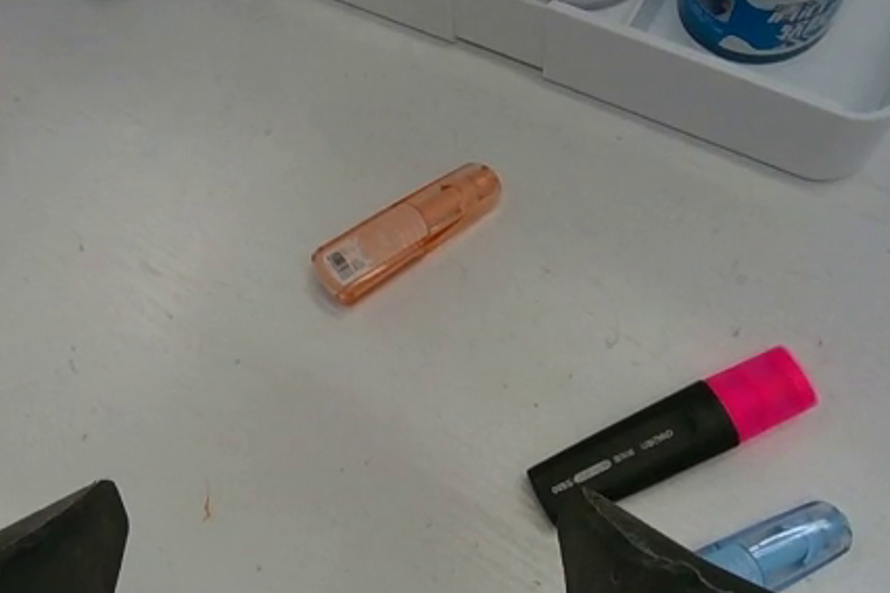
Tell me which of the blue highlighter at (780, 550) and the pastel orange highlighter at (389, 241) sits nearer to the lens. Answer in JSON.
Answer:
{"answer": "blue highlighter"}
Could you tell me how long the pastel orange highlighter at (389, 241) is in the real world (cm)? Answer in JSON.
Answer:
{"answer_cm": 8.5}
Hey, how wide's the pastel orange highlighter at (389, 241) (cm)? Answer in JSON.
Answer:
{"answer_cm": 2.4}
